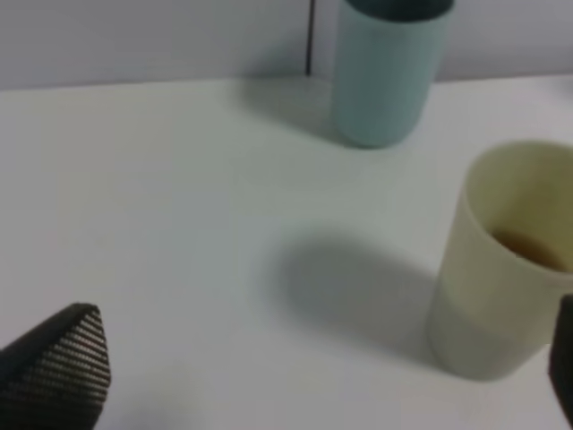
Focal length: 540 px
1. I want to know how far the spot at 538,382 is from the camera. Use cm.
24.0
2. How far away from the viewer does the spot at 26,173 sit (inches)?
12.9
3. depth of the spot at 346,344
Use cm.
24.9
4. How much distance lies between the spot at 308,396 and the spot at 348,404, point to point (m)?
0.017
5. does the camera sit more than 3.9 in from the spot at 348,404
yes
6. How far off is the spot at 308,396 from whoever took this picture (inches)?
9.0
